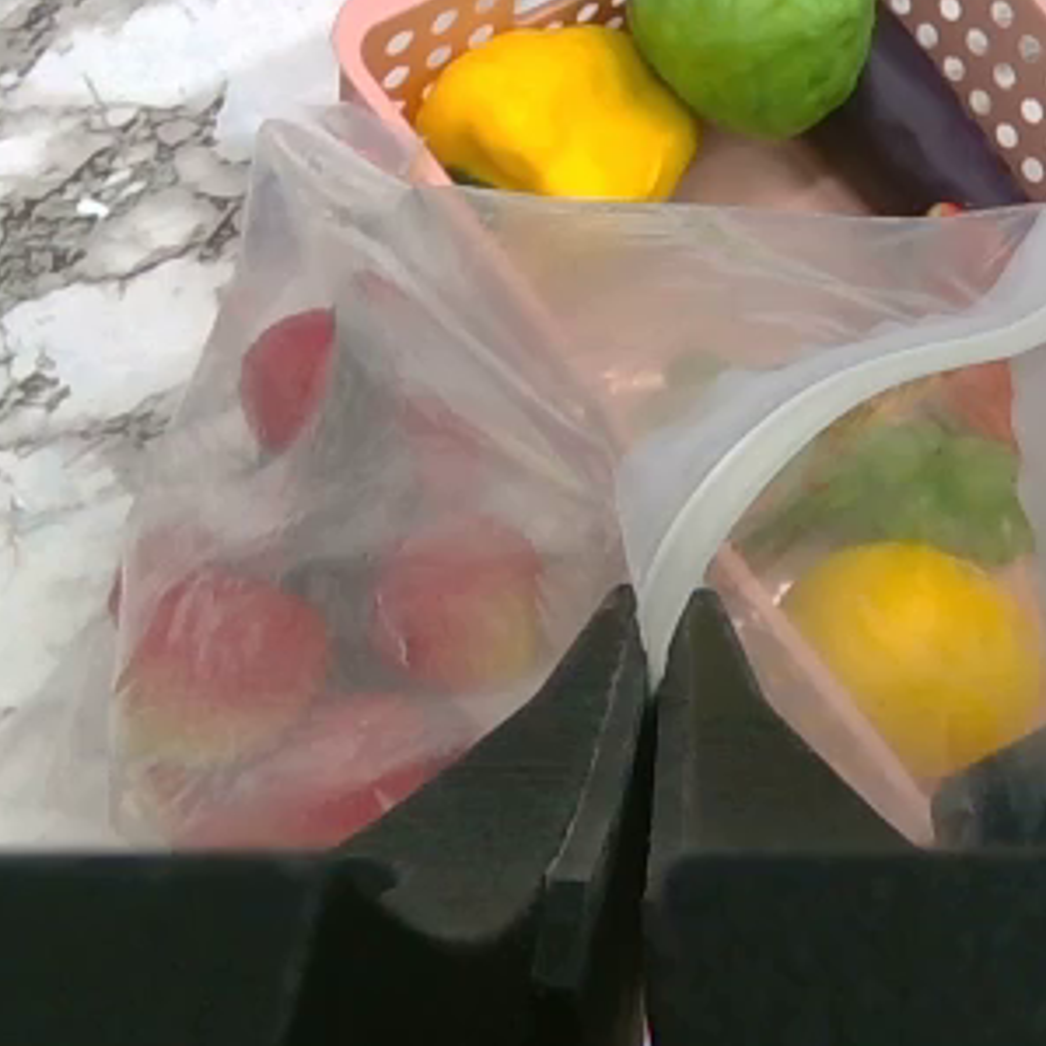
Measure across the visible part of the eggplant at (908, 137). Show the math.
True size ≈ 3.9 cm
Edges: (863, 174), (956, 100)
Size in pixels = √((956 - 863)² + (174 - 100)²) = 119 px
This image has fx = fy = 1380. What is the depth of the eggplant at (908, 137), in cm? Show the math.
Distance = focal length × true size / size in pixels = 1380 × 3.9 / 119 = 45.2 cm
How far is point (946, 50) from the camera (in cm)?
47.0
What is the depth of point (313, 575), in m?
0.286
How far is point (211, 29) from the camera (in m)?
0.428
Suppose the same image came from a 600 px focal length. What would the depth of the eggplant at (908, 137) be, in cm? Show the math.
Distance = focal length × true size / size in pixels = 600 × 3.9 / 119 = 19.7 cm
